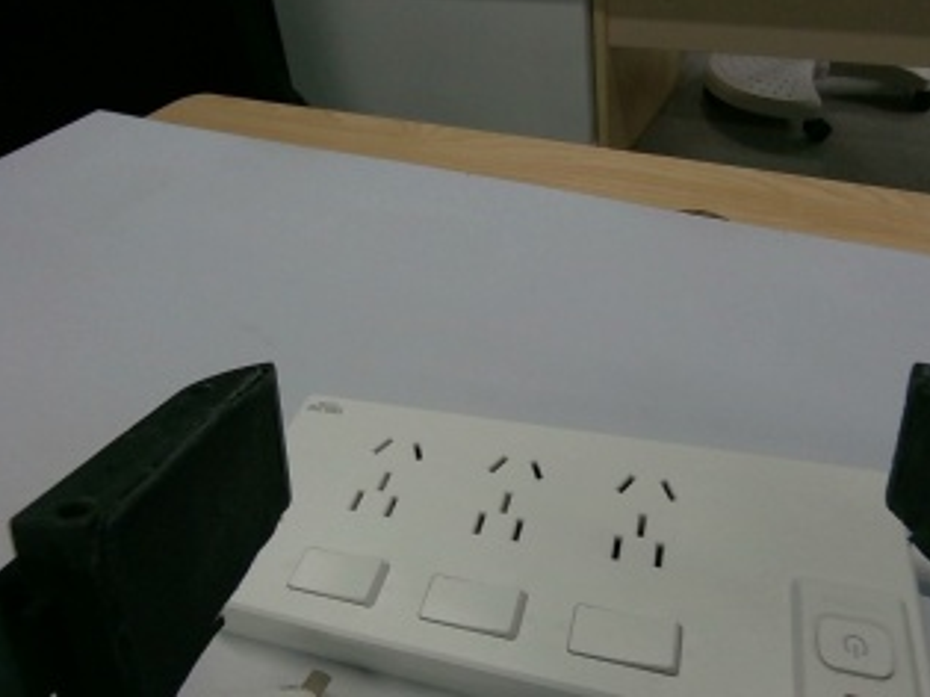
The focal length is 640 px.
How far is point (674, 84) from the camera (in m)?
1.897
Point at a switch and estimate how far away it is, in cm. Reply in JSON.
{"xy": [627, 639], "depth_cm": 17.3}
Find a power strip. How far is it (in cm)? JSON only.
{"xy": [500, 556], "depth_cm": 19.5}
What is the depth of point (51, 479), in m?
0.267
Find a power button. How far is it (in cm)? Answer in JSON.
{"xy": [851, 642], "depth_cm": 16.5}
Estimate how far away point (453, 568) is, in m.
0.194
